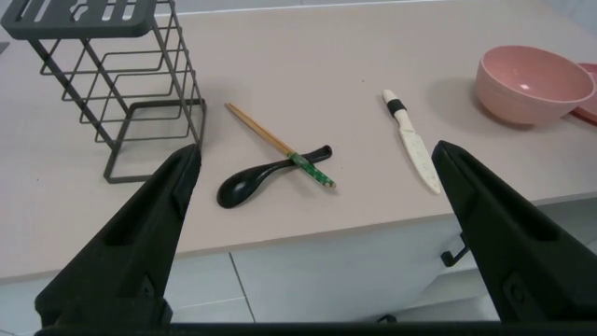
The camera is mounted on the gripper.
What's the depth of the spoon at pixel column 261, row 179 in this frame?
36.8 cm
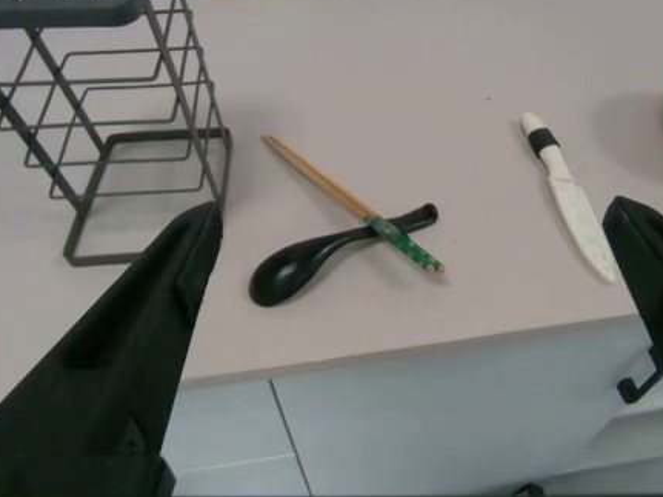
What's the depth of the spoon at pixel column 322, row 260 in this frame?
37.3 cm
